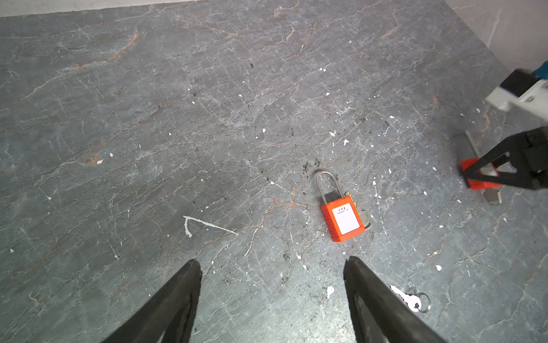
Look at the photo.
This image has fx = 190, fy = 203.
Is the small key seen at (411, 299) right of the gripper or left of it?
right
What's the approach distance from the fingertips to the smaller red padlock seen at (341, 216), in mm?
128
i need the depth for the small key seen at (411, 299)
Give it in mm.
241
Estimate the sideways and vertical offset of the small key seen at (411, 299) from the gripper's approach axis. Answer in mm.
right 176, then down 164
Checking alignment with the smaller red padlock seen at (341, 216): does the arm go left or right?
right
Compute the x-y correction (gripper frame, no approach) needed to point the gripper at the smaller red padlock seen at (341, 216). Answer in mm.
right 89, then down 79
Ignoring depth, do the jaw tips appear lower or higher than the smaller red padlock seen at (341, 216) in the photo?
lower
